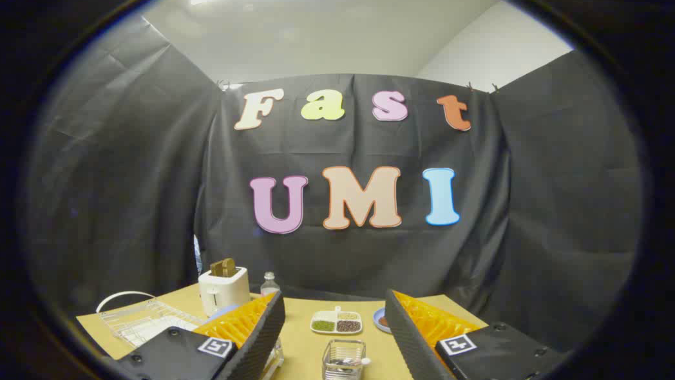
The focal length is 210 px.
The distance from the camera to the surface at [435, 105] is 43.6 inches.
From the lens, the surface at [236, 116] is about 45.9 inches away.
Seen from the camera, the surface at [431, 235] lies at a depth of 34.5 inches.
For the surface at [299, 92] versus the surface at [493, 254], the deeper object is the surface at [299, 92].
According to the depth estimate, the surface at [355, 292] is 33.4 inches from the camera.
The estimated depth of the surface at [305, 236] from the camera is 37.0 inches.
